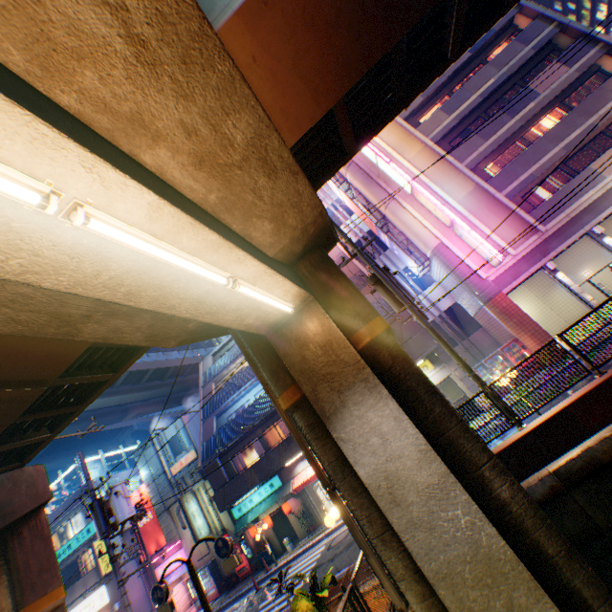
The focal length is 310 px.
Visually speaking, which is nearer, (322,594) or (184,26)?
(184,26)

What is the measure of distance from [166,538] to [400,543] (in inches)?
1028

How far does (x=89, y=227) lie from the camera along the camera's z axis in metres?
2.88

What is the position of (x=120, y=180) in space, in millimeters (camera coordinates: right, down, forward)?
(-1679, -1135, 2762)

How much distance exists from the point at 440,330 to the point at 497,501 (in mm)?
25629

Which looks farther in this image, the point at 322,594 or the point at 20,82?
the point at 322,594

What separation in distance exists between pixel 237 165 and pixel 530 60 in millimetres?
27359

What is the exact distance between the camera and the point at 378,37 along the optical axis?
15.8 feet

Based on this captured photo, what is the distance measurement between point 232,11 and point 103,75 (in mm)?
1885

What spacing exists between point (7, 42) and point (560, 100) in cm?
2768

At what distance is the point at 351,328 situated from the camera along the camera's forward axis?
23.3 ft

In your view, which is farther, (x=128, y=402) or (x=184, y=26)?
(x=128, y=402)

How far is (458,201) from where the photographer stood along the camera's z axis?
19.5 m

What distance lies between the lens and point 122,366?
1034 centimetres

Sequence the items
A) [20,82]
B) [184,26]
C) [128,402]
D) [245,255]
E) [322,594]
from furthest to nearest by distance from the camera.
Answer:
[128,402] → [322,594] → [245,255] → [184,26] → [20,82]

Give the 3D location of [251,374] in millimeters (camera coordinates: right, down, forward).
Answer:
(-4352, 5411, 24219)

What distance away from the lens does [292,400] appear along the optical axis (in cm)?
731

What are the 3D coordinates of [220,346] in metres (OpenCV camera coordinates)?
(-8.44, 4.01, 30.17)

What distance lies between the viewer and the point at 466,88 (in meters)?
20.5

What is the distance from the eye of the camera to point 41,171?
93.6 inches

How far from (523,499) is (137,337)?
7.62 meters

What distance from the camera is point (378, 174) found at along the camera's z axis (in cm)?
2183

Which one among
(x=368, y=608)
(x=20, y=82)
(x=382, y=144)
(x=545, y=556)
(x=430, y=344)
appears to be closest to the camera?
(x=20, y=82)
